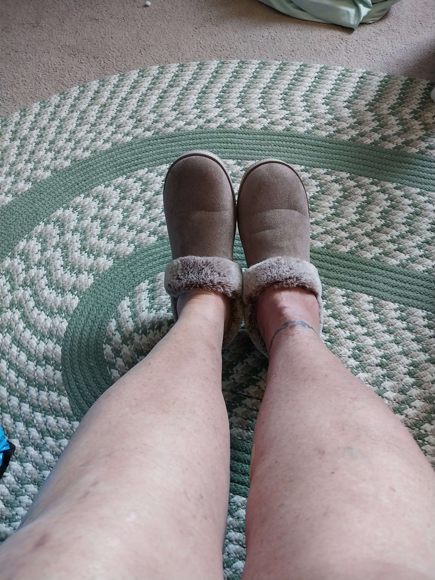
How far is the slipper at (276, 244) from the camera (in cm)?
62.2
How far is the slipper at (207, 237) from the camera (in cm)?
63.3
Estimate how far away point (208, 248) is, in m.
0.577
